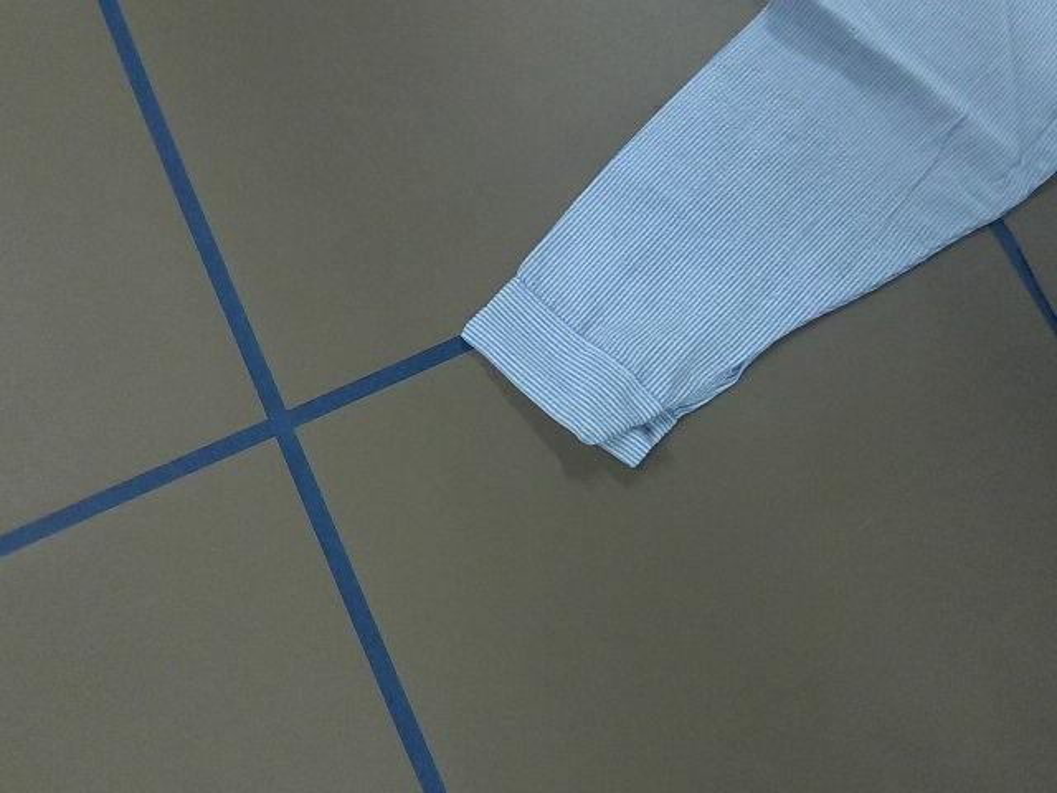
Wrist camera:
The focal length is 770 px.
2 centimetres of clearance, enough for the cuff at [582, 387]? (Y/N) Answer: N
